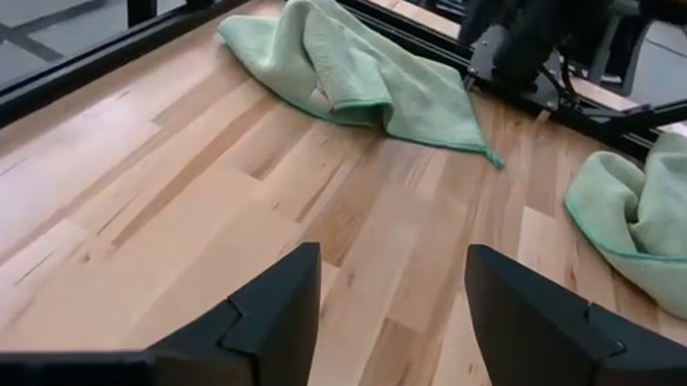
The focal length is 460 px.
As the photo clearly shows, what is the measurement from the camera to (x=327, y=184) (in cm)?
39.0

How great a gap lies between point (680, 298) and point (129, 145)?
0.484 m

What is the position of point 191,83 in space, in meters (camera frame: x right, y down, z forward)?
(-0.146, -0.105, 0.440)

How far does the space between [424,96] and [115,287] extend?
14.75 inches

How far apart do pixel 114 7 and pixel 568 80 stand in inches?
83.17

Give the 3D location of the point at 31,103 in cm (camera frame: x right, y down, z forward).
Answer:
(-24.5, -7.1, 36.2)

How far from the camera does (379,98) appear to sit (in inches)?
17.38

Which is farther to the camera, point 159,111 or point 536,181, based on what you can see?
point 536,181

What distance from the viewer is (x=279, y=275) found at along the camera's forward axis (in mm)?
86

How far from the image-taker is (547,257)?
0.396 meters

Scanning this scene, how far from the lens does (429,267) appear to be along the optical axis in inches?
13.93

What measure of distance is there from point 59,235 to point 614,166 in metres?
0.501

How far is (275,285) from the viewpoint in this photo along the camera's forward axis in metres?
0.081

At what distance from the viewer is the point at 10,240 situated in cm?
28.4

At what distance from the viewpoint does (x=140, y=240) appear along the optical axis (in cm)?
30.7

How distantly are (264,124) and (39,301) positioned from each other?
0.748ft

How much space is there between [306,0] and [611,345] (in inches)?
18.91

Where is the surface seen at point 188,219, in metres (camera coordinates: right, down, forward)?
(-0.110, 0.019, 0.328)

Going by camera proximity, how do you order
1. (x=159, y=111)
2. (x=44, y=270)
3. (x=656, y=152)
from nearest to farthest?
1. (x=44, y=270)
2. (x=159, y=111)
3. (x=656, y=152)

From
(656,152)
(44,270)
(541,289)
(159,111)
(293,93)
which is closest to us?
(541,289)

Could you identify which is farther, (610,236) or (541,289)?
(610,236)

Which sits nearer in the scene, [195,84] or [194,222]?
[194,222]

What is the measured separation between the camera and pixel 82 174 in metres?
0.333
